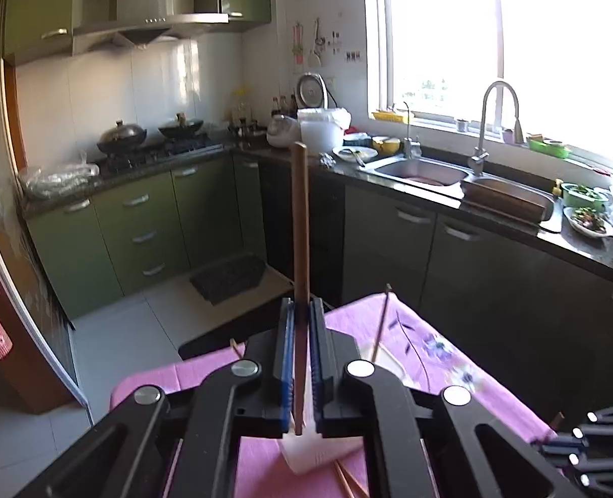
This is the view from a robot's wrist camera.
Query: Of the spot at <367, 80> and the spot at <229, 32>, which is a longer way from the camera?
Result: The spot at <229, 32>
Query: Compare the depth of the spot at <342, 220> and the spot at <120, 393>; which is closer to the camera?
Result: The spot at <120, 393>
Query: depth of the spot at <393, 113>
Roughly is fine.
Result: About 1.5 meters
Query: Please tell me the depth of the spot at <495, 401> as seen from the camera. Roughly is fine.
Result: About 0.4 meters
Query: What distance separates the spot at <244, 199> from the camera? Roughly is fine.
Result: About 1.9 meters
